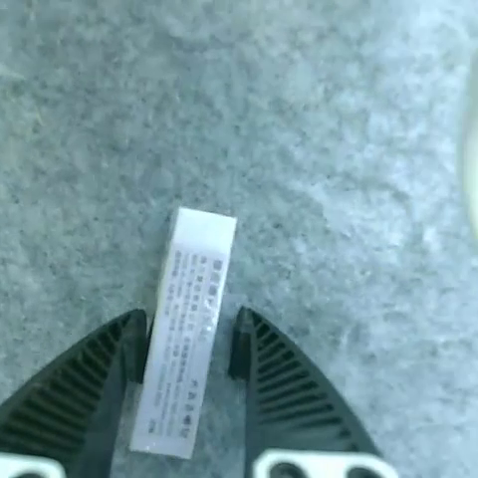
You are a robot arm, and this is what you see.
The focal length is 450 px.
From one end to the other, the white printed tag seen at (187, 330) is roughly 65 mm.
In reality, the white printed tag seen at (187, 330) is 16 mm wide.
